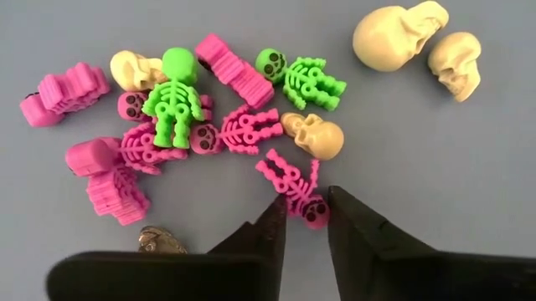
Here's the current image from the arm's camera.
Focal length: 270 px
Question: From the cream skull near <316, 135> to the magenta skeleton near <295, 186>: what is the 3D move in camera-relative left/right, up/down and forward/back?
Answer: left: 0.7 cm; down: 1.8 cm; forward: 0.4 cm

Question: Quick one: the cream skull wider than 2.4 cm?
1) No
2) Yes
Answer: 1) No

